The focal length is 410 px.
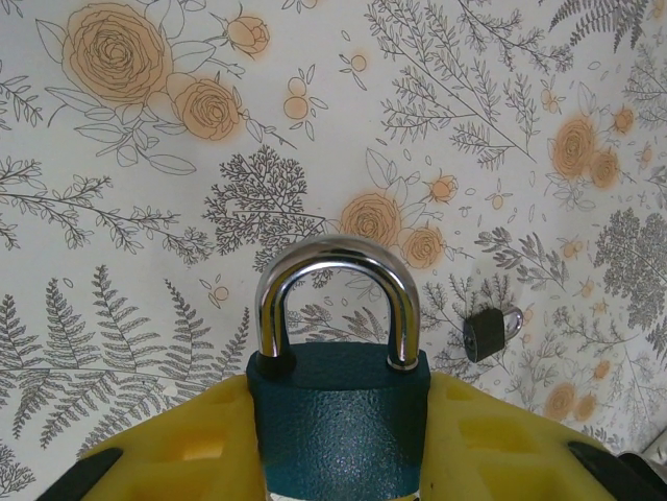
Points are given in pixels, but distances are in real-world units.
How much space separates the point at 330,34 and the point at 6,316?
0.652ft

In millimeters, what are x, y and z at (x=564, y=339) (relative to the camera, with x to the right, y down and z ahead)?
(191, 74, 339)

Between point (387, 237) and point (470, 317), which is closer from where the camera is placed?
point (387, 237)

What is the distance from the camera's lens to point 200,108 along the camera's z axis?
0.187 metres

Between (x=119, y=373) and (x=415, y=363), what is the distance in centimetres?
17.2

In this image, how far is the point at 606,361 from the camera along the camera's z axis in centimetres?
37.2

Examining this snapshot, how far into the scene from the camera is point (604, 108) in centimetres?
29.7

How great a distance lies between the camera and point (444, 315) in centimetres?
27.8

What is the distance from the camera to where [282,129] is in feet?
0.673

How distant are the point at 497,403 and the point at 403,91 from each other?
0.194 m

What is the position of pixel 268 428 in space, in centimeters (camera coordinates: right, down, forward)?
(-1.4, 3.6, 8.1)

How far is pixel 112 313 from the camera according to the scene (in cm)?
19.1

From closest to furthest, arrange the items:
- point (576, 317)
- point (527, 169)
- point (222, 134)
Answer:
point (222, 134) → point (527, 169) → point (576, 317)

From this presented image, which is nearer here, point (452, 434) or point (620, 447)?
point (452, 434)

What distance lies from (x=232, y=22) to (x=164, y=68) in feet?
0.125

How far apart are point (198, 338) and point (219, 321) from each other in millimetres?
13

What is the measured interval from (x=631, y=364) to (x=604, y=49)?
292 millimetres

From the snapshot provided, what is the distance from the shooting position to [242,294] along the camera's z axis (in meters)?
0.216

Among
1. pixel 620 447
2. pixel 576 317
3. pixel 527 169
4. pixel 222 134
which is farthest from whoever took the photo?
pixel 620 447

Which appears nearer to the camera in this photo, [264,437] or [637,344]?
[264,437]

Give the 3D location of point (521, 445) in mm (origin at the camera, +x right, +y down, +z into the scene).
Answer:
(31, 32, 67)

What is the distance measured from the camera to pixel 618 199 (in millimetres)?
327

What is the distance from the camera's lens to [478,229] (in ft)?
0.894
